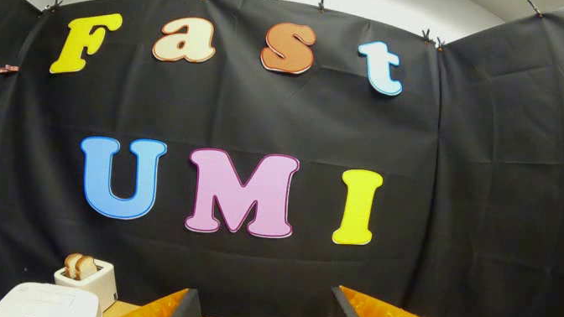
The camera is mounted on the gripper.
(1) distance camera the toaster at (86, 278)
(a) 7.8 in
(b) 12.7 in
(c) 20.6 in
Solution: c
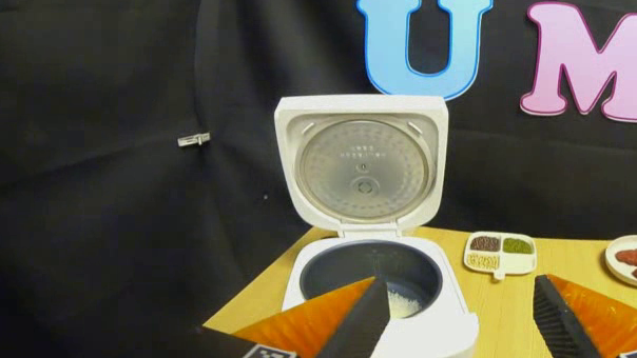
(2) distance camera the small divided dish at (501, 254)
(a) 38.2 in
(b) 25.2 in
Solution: b
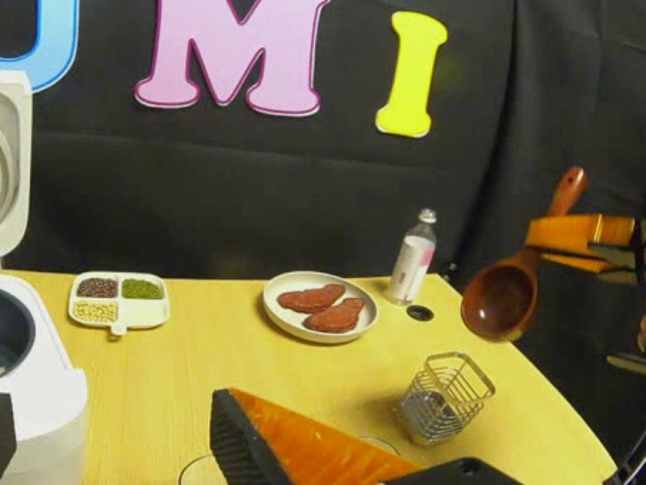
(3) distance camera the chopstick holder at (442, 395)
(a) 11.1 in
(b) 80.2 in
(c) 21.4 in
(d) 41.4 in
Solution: c
